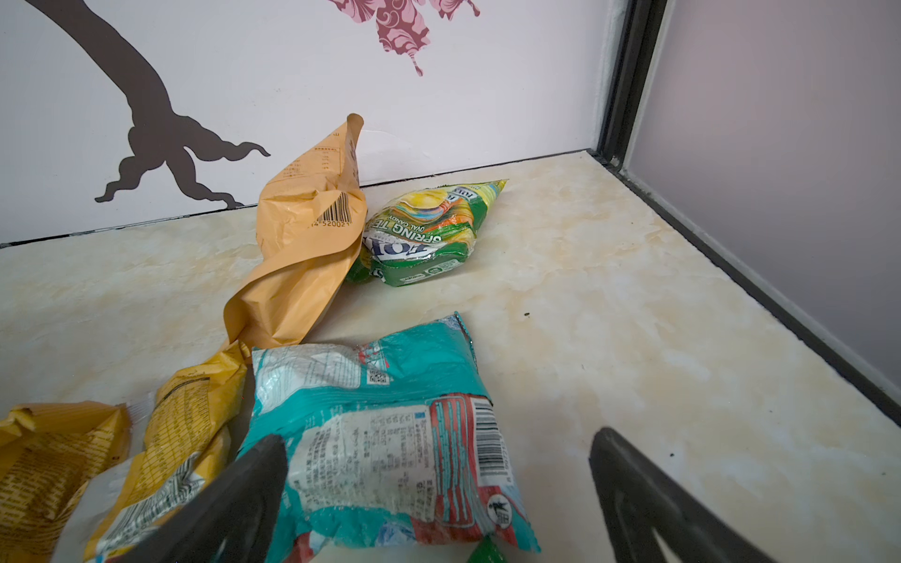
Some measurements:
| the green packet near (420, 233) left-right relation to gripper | left |
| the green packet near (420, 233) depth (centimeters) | 26.4 |
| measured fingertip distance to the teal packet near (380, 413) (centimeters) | 5.7 |
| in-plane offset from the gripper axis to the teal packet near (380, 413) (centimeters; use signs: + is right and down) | -2.5, 3.4 |
